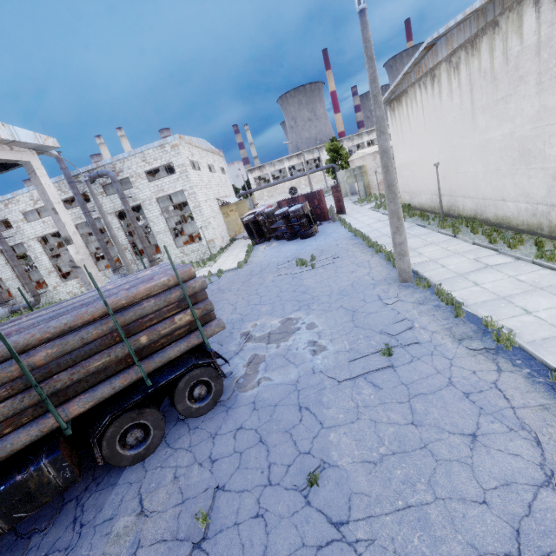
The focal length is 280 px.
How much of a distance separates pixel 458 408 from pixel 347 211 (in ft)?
88.3

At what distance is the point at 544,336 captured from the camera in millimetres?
6121

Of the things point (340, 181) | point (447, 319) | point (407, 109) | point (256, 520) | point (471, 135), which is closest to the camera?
point (256, 520)

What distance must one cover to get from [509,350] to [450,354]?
3.72 ft

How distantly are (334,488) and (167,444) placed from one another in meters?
3.99

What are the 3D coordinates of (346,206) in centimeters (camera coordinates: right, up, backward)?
(829, 872, -3381)

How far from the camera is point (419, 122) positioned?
17.2 m

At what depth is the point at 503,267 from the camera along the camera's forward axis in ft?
30.9

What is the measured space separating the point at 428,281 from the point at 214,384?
7.62m

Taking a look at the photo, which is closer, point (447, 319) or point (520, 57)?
point (447, 319)

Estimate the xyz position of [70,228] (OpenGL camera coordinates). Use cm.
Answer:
(-707, 167, -948)

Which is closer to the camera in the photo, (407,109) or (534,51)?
(534,51)

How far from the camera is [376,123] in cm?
884

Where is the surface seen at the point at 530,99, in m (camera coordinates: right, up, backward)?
(8.70, 6.16, -9.59)

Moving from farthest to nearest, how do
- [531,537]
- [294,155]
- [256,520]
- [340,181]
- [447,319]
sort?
[294,155]
[340,181]
[447,319]
[256,520]
[531,537]

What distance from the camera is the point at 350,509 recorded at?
4148 mm

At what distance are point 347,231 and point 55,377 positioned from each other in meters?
19.4

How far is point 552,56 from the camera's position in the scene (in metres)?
8.48

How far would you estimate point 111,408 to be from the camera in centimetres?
587

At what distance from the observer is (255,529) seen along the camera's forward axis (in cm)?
427

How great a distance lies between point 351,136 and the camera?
200ft

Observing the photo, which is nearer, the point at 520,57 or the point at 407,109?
the point at 520,57

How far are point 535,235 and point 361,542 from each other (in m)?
12.6
